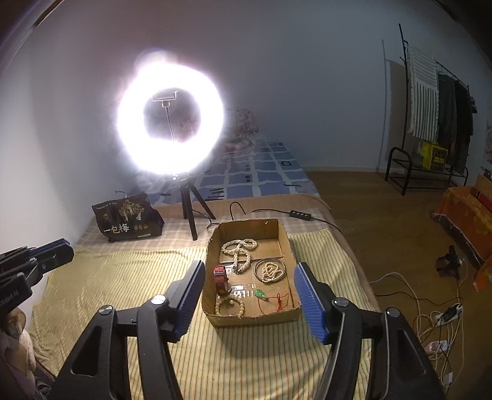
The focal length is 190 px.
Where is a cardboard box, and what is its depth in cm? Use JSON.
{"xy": [269, 234], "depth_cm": 50.7}
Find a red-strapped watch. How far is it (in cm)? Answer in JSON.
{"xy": [223, 286], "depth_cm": 34.3}
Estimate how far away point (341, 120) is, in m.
1.52
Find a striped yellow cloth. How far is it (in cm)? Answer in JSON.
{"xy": [272, 361], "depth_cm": 24.6}
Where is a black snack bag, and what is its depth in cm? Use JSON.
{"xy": [125, 218], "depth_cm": 52.5}
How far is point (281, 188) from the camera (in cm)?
81.4
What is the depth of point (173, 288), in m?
0.09
